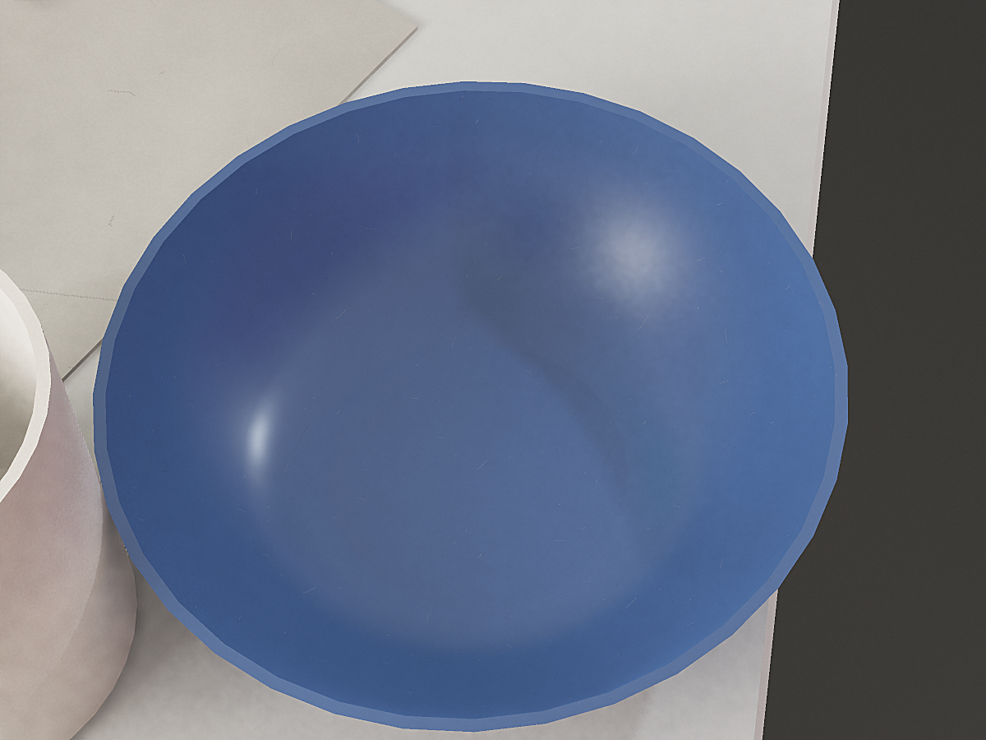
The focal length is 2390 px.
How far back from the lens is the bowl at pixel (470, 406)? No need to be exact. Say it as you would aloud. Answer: six hundred ten millimetres
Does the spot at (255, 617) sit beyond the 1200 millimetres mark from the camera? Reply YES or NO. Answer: NO
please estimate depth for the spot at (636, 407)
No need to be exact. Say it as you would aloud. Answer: six hundred seven millimetres
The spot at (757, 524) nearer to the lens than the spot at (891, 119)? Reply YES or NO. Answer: YES
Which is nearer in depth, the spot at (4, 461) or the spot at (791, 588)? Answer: the spot at (4, 461)
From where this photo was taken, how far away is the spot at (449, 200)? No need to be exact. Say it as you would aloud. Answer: six hundred twenty millimetres
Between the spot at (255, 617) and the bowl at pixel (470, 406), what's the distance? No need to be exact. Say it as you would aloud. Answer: eighty-six millimetres
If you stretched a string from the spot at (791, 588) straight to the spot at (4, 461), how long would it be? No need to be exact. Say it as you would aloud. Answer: seven hundred nine millimetres
